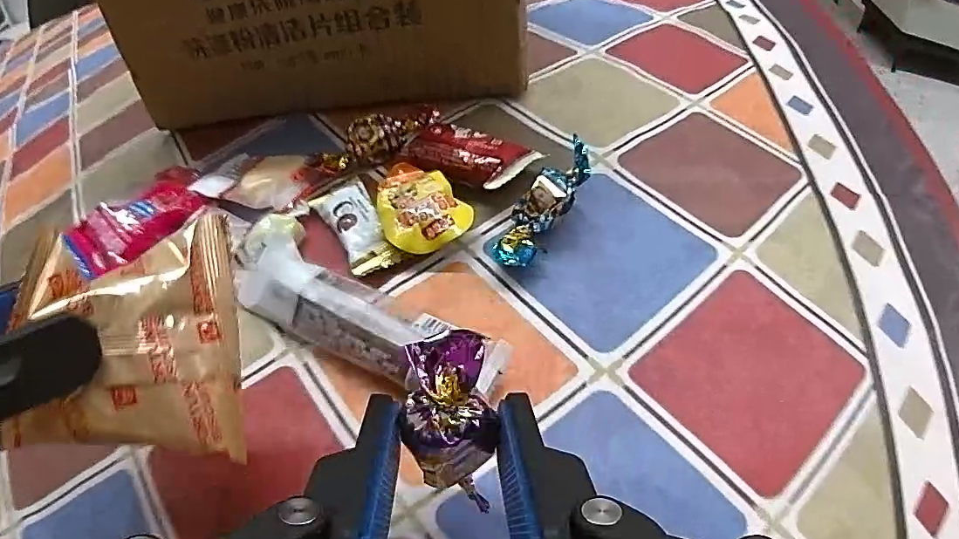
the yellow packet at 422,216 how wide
0.032 metres

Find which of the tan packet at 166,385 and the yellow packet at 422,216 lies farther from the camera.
the yellow packet

